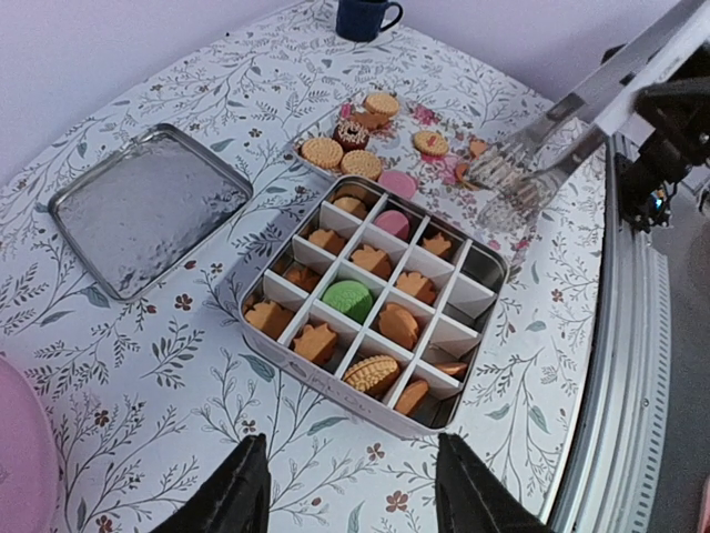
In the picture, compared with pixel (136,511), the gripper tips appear higher.
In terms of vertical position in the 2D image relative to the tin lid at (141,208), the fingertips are further down.
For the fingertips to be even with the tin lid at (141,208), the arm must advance 0.28 m.
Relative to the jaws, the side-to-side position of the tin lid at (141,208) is 0.22 m left.
